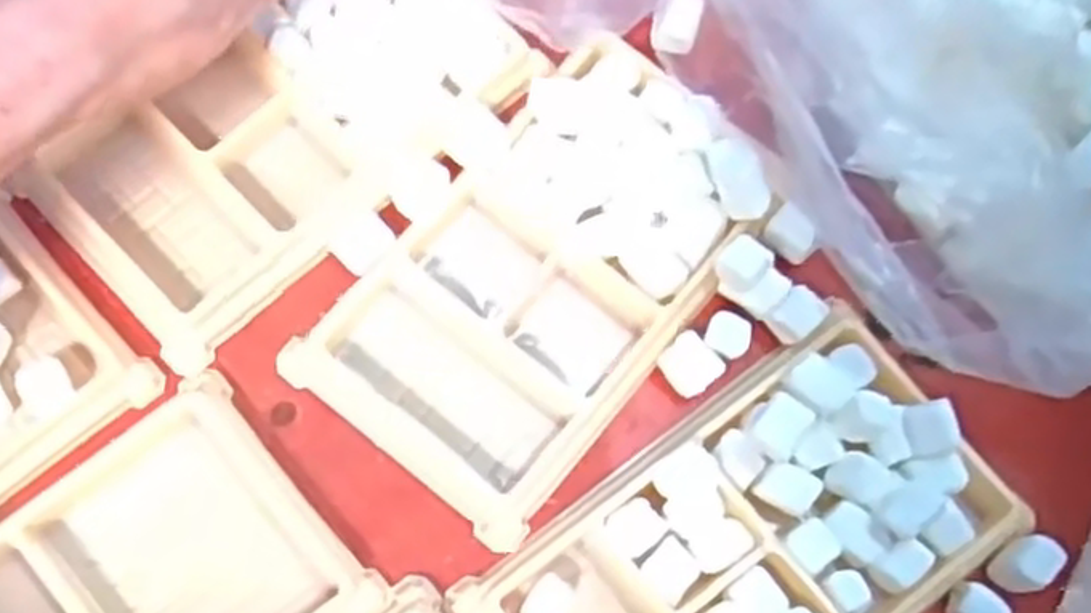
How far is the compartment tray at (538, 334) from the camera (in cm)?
29.6
